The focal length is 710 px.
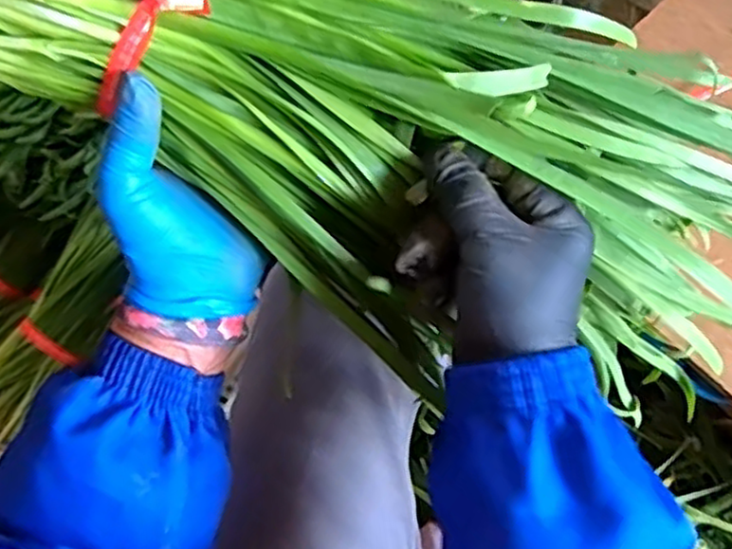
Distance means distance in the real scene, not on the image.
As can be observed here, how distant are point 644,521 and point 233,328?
207 millimetres

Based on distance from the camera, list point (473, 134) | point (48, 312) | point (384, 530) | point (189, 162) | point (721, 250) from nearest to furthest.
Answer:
point (473, 134)
point (189, 162)
point (384, 530)
point (721, 250)
point (48, 312)

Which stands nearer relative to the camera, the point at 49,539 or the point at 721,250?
the point at 49,539

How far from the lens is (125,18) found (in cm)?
30.2

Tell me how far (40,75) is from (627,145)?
0.275m

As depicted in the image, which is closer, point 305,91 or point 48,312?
point 305,91

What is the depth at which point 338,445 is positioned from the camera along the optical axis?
45.5cm

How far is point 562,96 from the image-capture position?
33.0 centimetres

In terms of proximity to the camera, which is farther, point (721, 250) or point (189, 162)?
point (721, 250)

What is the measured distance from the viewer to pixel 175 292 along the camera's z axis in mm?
348

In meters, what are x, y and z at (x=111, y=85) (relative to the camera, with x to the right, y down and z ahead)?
(-0.112, -0.085, 0.315)

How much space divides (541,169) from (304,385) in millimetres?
220

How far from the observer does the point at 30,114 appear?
0.682m

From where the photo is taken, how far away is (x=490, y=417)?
0.953ft

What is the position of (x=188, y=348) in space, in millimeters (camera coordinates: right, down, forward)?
(-87, 35, 357)

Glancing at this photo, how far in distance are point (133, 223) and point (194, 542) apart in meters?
0.156

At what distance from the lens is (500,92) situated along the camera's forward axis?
0.312 meters

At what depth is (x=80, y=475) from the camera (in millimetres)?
330

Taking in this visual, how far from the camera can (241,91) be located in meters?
0.319

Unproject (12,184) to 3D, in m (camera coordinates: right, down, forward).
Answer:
(-0.337, -0.089, 0.692)

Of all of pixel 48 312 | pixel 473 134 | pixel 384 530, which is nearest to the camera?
pixel 473 134

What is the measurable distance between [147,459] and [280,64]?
0.193 m

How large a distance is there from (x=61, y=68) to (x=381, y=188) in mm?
155
